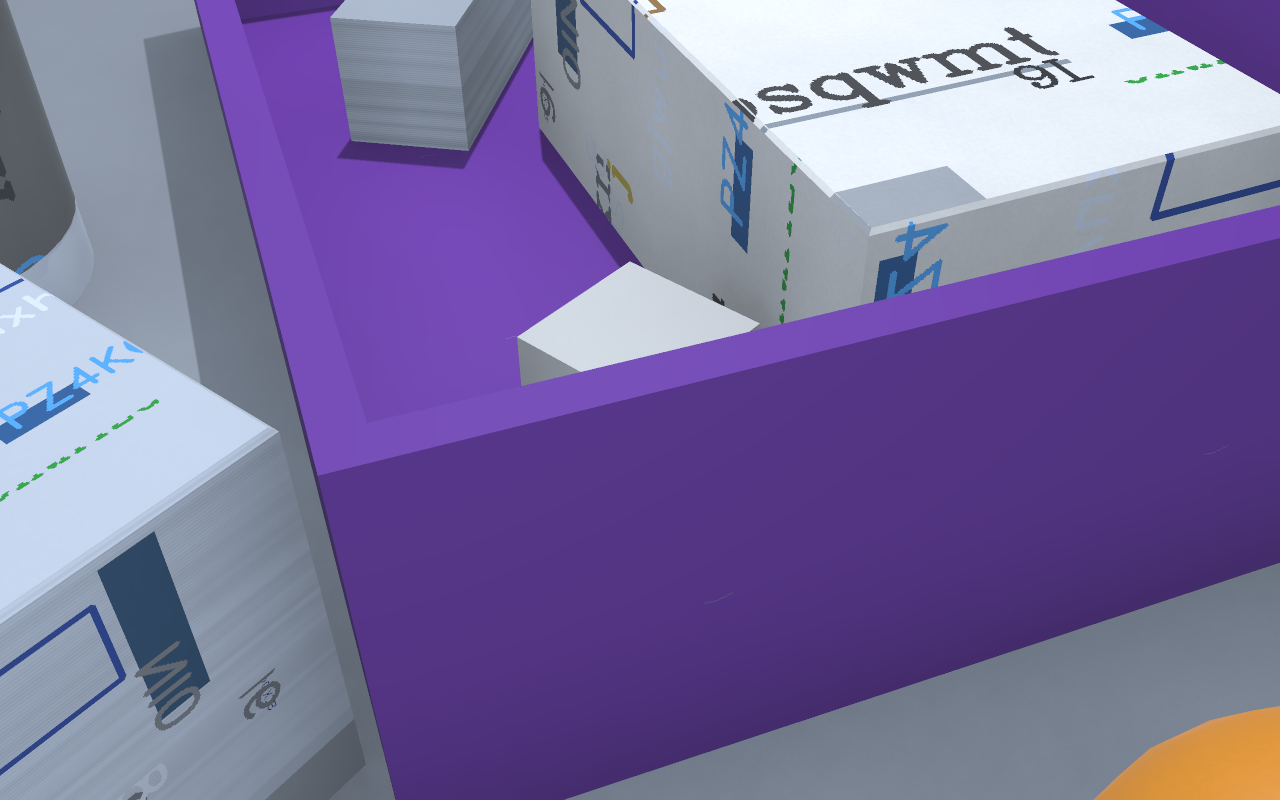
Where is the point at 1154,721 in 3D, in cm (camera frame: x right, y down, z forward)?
(8.0, 5.0, 19.6)

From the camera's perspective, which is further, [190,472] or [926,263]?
[926,263]

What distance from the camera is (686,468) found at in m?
0.15

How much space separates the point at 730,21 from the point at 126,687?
0.536 feet

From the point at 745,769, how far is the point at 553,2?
7.37 inches

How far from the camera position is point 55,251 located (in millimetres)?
274

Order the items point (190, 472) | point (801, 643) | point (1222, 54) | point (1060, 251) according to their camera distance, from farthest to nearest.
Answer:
point (1222, 54) → point (1060, 251) → point (801, 643) → point (190, 472)

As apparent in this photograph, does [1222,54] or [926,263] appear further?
[1222,54]

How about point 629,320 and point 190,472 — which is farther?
point 629,320

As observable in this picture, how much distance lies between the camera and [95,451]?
0.14m

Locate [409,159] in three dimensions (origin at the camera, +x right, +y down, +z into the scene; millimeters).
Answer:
(-60, -62, 325)

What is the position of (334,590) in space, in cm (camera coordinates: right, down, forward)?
(-5.3, 3.3, 21.8)

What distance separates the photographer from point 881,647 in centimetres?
19.2

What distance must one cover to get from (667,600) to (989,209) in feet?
0.26

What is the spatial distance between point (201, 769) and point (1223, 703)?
0.15 m

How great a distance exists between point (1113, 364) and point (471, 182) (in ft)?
0.62

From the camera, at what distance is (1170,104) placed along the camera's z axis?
0.21m

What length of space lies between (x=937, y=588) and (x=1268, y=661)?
63 millimetres

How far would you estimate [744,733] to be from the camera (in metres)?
0.19

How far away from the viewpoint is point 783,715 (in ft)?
0.64

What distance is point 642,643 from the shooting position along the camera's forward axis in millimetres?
170

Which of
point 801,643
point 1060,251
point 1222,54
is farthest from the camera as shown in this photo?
point 1222,54

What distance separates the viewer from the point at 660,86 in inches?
9.73
